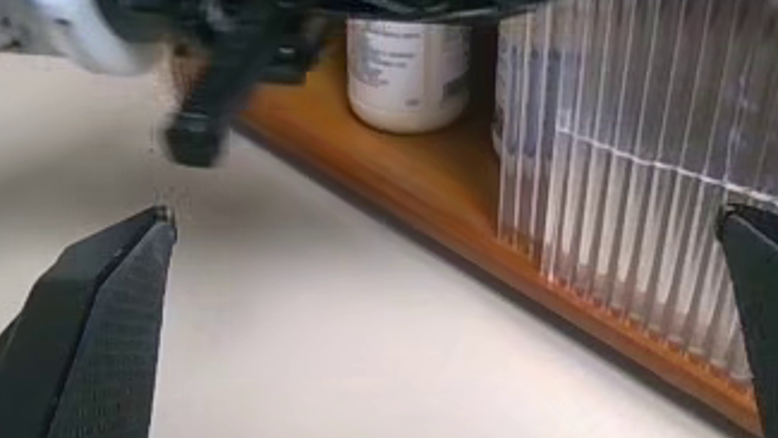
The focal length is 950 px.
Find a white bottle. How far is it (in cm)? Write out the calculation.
Location: (408, 68)
Opposite edges: (348, 76), (465, 76)
Size in the image = 465 - 348 = 117 px
Physical size ≈ 5.1 cm
Distance from the camera = focal length × physical size / size in the image = 950 × 5.1 / 117 = 41.4 cm
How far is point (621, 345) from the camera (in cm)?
31.9
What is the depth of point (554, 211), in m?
0.319
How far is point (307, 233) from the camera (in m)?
0.401
